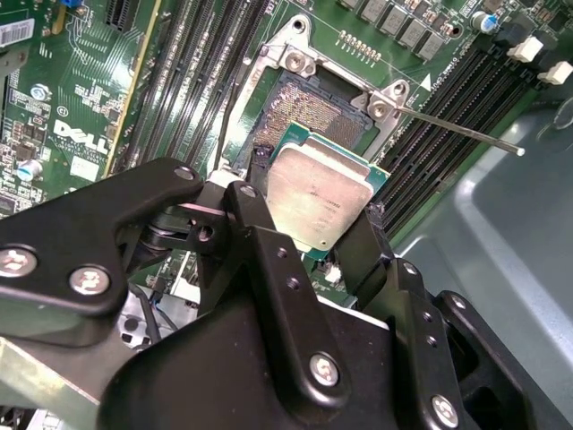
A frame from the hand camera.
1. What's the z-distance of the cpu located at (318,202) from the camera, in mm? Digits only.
151
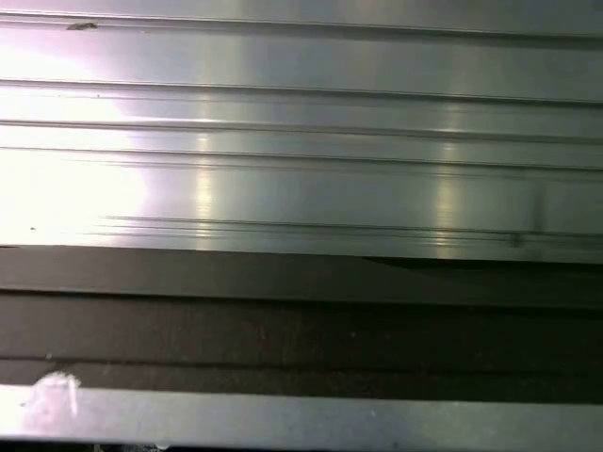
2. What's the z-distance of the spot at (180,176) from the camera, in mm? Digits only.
225
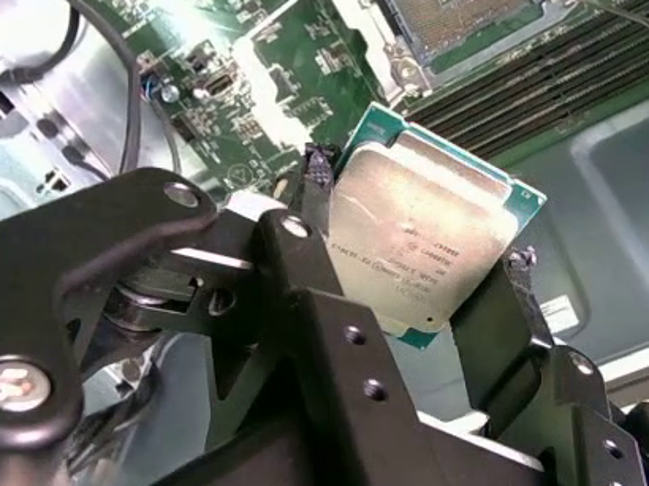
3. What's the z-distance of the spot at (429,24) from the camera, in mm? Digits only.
266
